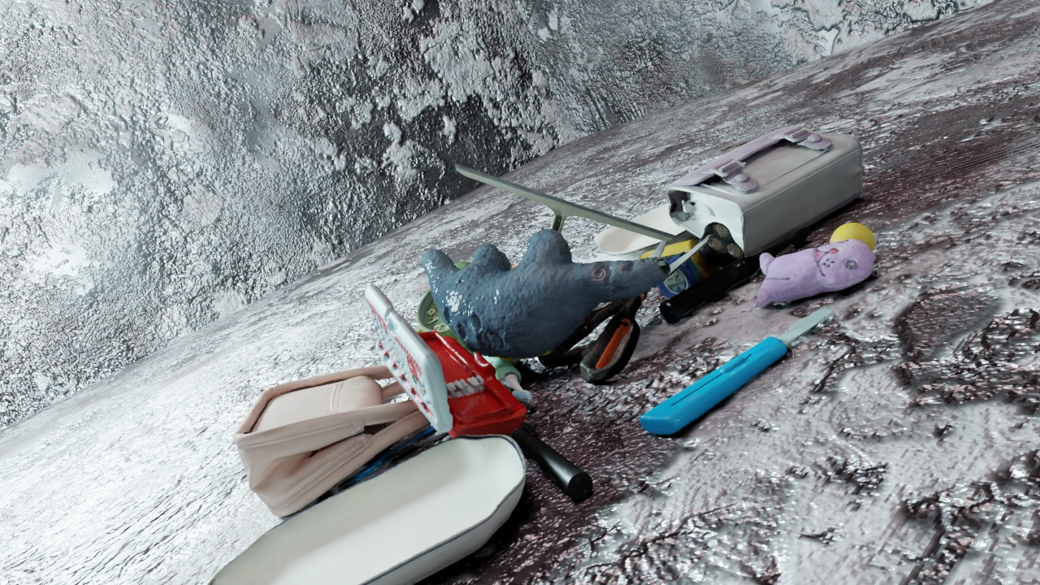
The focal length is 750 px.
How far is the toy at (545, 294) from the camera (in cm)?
81.2
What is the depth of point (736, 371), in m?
0.60
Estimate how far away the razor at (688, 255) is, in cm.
90.0
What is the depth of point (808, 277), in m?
0.68
